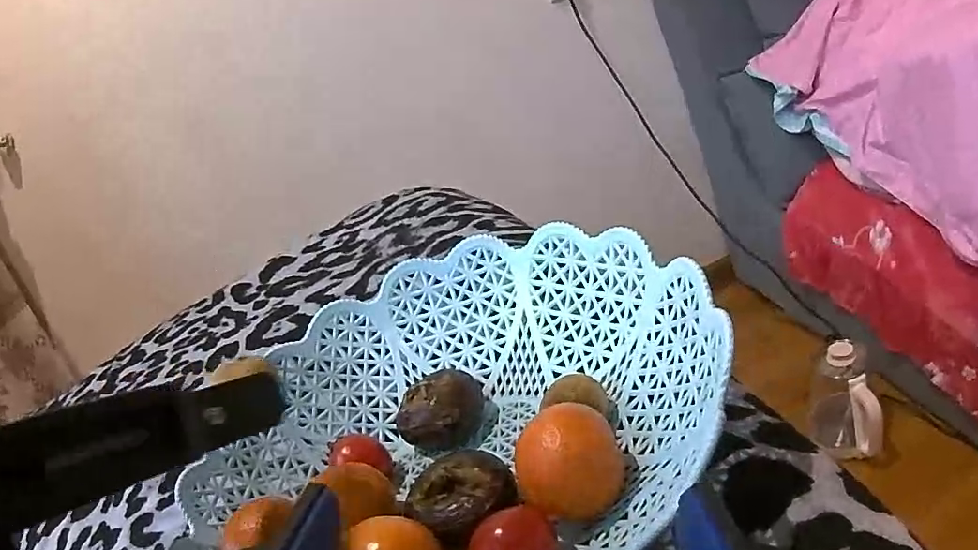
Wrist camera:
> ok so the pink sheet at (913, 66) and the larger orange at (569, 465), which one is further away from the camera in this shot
The pink sheet
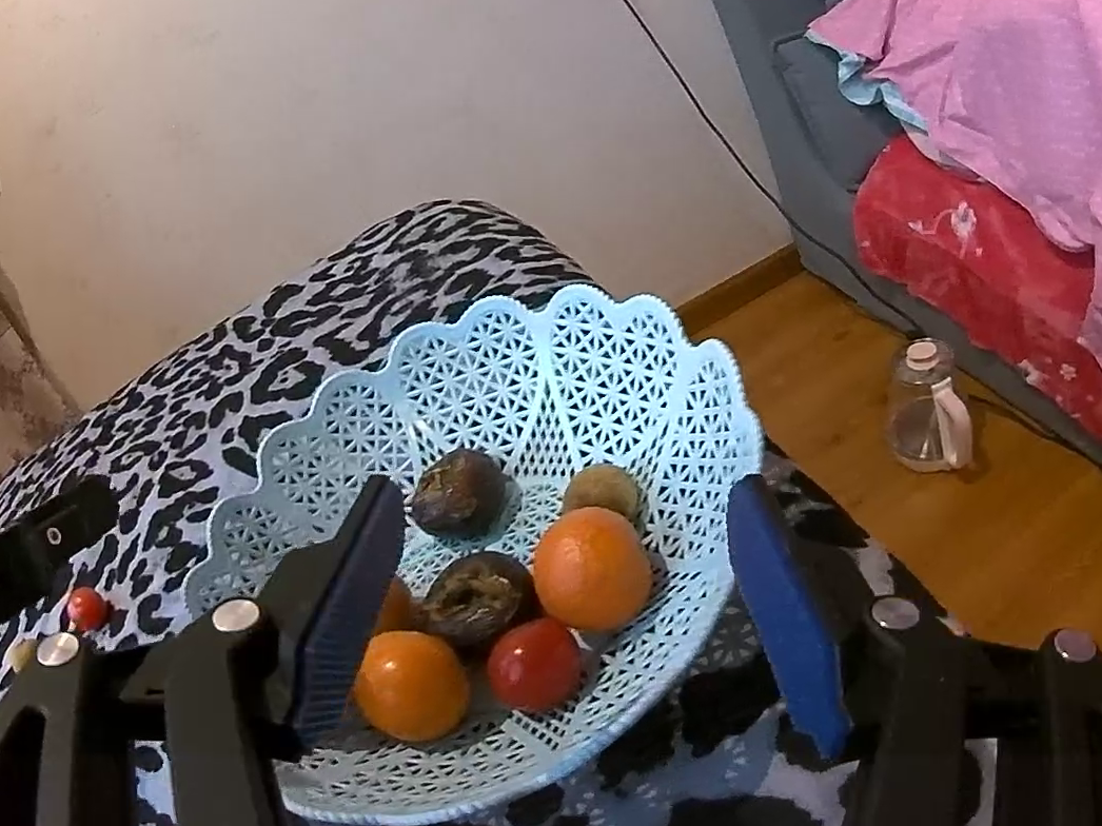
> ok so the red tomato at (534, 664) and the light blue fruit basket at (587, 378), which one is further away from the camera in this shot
The light blue fruit basket
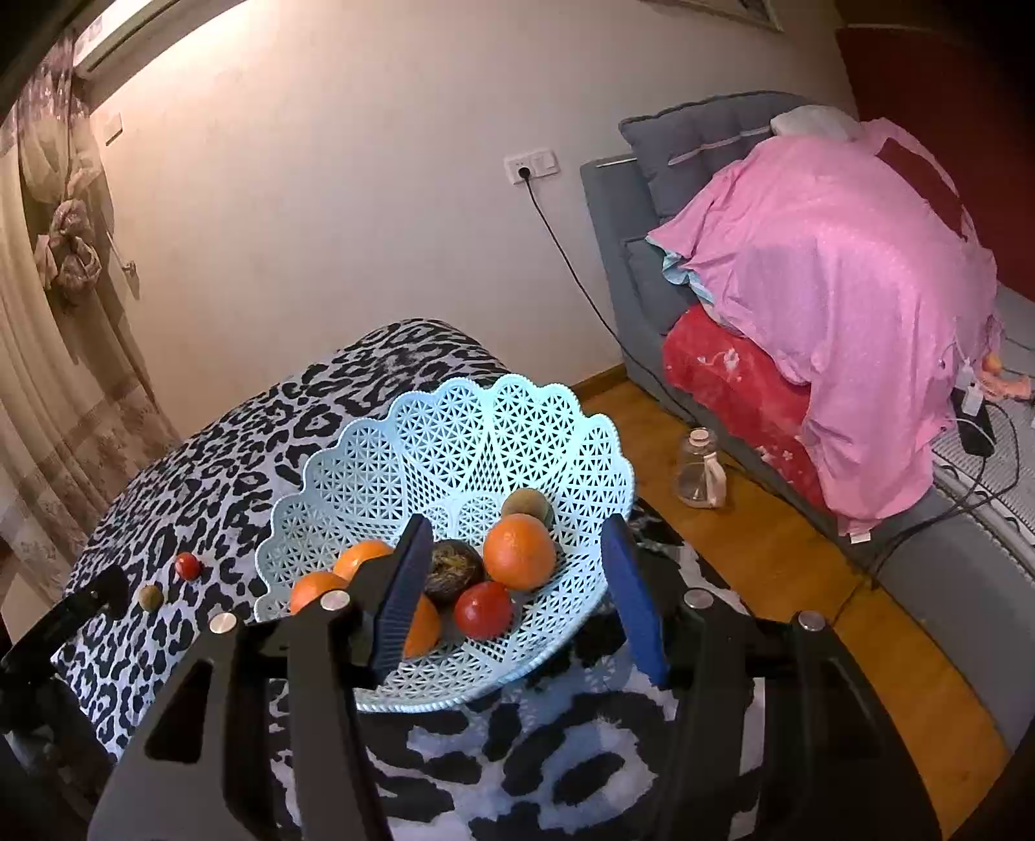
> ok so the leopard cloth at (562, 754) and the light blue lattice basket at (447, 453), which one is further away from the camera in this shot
The light blue lattice basket
